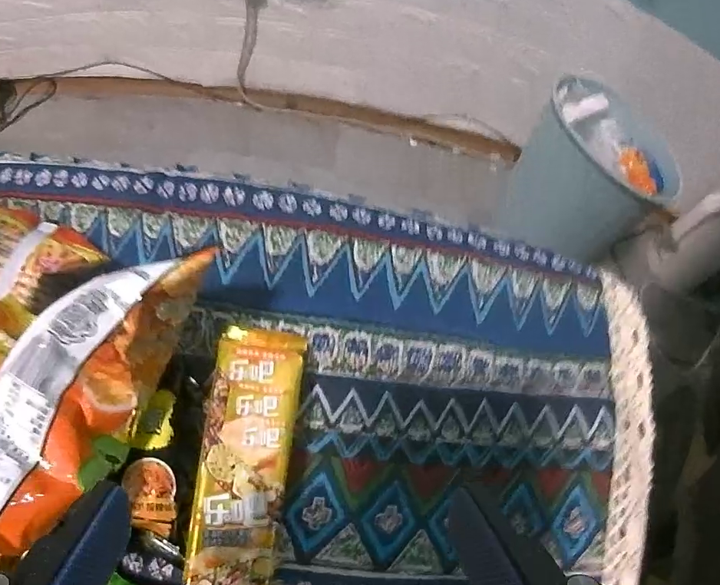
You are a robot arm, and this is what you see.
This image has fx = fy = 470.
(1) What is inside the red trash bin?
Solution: The bin is actually a pale blue-grey, and it holds some white and orange trash.
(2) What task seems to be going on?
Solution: Picking up or sorting packaged snacks
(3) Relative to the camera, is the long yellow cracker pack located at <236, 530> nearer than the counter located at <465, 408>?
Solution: yes
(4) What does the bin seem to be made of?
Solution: The bin seems to be made of plastic.
